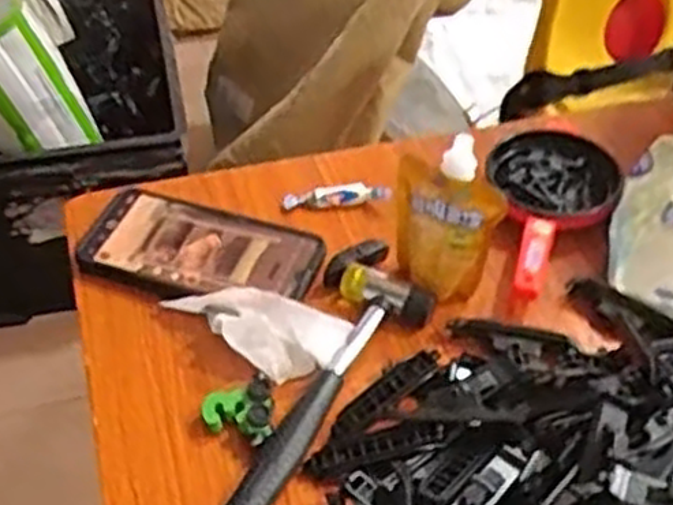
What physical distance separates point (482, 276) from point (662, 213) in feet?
0.400

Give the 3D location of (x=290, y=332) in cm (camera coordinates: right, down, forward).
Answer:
(-2.9, 5.0, 57.6)

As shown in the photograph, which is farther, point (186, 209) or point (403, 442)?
point (186, 209)

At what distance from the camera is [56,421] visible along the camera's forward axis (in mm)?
1345

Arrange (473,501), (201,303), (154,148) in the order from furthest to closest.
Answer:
(154,148) → (201,303) → (473,501)

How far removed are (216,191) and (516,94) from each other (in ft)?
1.634

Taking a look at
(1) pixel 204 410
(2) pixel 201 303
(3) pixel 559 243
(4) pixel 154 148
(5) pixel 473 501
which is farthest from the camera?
(4) pixel 154 148

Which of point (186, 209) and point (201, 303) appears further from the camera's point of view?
point (186, 209)

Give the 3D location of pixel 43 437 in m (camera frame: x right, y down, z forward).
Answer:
(-0.429, 0.270, 1.325)

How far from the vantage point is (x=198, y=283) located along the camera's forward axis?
2.063ft

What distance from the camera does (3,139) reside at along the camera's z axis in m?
1.267

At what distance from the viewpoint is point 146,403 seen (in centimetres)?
56.5

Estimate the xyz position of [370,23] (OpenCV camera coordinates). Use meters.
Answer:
(0.042, -0.304, 1.289)

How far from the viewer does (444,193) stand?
591mm

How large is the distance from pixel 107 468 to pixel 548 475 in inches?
9.69

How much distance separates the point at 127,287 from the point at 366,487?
227 mm

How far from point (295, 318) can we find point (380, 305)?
68 millimetres

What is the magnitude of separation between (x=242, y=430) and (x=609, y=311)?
0.828ft

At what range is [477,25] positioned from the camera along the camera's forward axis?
1.786 metres

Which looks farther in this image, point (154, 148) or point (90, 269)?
point (154, 148)

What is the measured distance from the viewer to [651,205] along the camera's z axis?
2.139ft

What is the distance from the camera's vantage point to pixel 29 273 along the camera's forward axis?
1.450m

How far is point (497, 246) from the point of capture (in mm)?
669
